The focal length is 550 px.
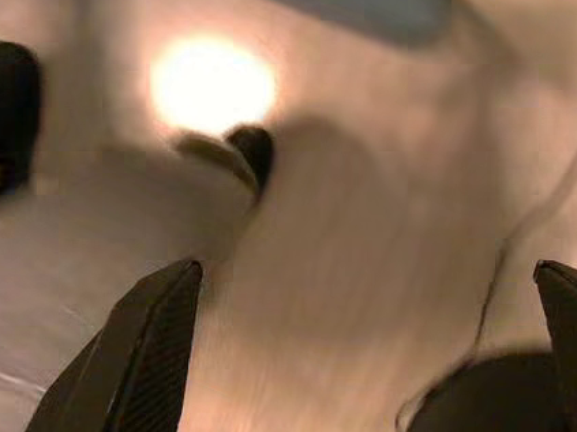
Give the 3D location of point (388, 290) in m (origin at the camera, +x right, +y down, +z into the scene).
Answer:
(0.121, 0.090, 0.662)

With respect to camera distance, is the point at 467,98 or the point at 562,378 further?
the point at 467,98

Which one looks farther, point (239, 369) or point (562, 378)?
point (239, 369)

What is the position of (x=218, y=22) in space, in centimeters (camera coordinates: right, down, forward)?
(-7.7, -21.6, 61.6)

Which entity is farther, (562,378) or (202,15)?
(202,15)

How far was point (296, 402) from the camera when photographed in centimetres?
70.8

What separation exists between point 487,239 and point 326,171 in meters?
0.206

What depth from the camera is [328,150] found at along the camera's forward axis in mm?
629

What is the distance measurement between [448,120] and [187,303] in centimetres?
56.4

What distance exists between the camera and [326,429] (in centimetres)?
70.8

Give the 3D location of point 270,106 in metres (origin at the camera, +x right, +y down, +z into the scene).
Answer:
(-0.019, -0.123, 0.623)

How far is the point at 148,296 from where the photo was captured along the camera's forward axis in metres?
0.090

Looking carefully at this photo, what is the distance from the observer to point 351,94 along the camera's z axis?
61.5 centimetres

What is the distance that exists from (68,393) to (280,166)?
0.564m

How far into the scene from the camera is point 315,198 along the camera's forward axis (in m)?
0.640

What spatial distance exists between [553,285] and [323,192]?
542 millimetres

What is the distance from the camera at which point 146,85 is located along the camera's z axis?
63.3cm

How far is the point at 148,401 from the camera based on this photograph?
0.264 ft

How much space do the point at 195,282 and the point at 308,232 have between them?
545 mm

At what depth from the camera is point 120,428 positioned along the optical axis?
2.83 inches

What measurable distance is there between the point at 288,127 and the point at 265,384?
328 mm
